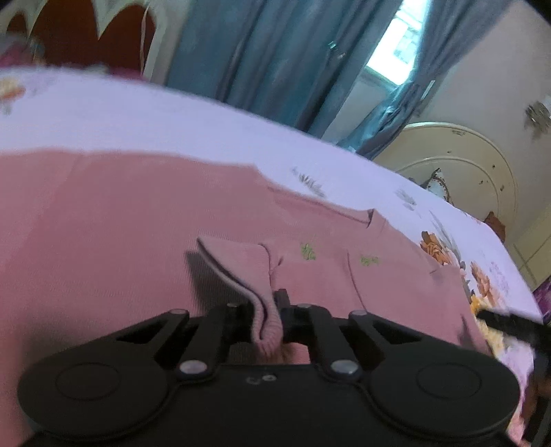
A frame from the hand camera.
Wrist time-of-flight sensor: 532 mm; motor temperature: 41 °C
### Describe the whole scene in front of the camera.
A dusty pink piece of fabric, possibly a garment, is spread over a pale sheet with a floral pattern, and a fold of it is bunched up near a black gripper at the bottom of the view. Behind it are blue-grey curtains beside a bright window, along with a cream curved object and some blurry brown shapes.

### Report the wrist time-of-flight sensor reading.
The wrist time-of-flight sensor reads 532 mm.

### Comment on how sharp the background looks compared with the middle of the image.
The background is blurry, while the fabric in the middle is somewhat sharper.

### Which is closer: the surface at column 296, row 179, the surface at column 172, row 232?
The surface at column 172, row 232.

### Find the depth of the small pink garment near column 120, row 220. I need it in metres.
About 0.155m.

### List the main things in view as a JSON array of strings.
["pink fabric", "floral sheet", "black gripper", "blue-grey curtains", "bright window", "cream curved object"]

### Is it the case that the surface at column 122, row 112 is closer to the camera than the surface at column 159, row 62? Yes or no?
Yes.

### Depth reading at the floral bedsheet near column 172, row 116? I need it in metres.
About 0.309m.

